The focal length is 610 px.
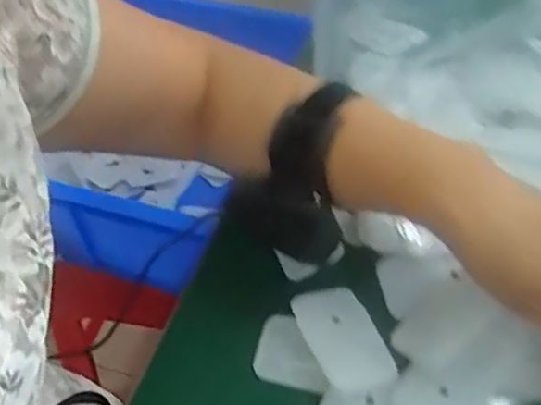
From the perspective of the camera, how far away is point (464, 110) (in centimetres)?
46.5

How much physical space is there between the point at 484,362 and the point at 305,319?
0.102m

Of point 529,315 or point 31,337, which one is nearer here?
point 31,337

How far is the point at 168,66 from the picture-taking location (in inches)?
14.38

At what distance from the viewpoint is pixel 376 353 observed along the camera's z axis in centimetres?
34.2

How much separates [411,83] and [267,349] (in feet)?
0.838

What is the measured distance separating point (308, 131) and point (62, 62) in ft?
0.427

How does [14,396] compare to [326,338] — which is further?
[326,338]

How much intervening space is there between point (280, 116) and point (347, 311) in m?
0.122

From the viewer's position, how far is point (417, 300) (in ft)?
1.199

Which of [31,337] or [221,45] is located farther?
[221,45]

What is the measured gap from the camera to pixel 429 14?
0.391 m

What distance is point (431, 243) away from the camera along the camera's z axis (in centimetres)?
38.3

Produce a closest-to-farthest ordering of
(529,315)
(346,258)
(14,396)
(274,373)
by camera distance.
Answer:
(14,396) → (529,315) → (274,373) → (346,258)

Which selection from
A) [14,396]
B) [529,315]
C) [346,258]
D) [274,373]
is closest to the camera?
[14,396]

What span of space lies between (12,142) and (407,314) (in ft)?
0.794

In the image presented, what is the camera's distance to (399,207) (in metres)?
0.332

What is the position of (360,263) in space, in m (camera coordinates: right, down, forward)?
(0.058, 0.039, 0.385)

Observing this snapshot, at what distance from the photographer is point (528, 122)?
1.428 ft

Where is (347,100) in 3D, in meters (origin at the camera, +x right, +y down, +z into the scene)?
(0.044, -0.057, 0.340)

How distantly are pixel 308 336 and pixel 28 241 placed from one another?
0.176 metres

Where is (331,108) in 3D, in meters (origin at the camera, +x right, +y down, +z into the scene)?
(0.033, -0.051, 0.331)

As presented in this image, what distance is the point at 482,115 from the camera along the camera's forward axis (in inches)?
18.05
